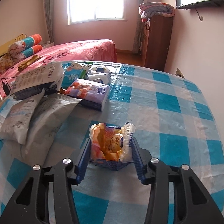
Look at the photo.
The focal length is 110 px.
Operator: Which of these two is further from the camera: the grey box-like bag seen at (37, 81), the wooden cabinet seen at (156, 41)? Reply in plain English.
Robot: Between the grey box-like bag seen at (37, 81) and the wooden cabinet seen at (156, 41), the object deeper in the scene is the wooden cabinet.
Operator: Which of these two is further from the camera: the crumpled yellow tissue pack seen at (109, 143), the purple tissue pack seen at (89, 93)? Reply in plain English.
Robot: Between the crumpled yellow tissue pack seen at (109, 143) and the purple tissue pack seen at (89, 93), the object deeper in the scene is the purple tissue pack.
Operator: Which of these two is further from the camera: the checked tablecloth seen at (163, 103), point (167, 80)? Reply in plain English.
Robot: Between the checked tablecloth seen at (163, 103) and point (167, 80), the object deeper in the scene is point (167, 80).
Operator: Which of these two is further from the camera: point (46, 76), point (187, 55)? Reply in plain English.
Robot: Between point (46, 76) and point (187, 55), the object deeper in the scene is point (187, 55).
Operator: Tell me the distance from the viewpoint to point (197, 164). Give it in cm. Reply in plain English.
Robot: From where the picture was taken, point (197, 164) is about 11.6 cm away.
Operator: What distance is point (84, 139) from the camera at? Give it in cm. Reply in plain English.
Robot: The estimated depth of point (84, 139) from the camera is 15.2 cm.
